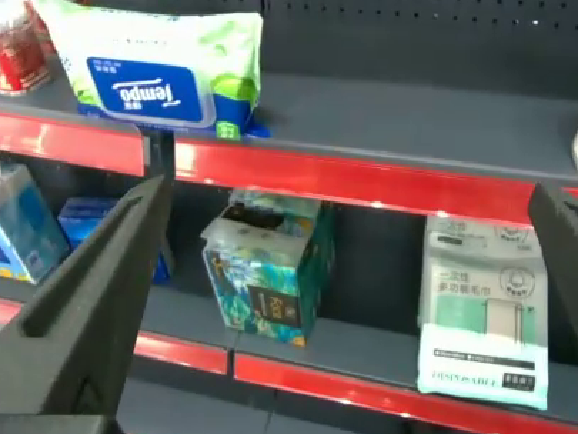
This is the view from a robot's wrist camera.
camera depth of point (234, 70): 36.8cm.
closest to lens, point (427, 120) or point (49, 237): Point (427, 120).
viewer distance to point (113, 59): 36.9cm.
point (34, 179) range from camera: 76.6cm.
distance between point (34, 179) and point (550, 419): 83.5cm.
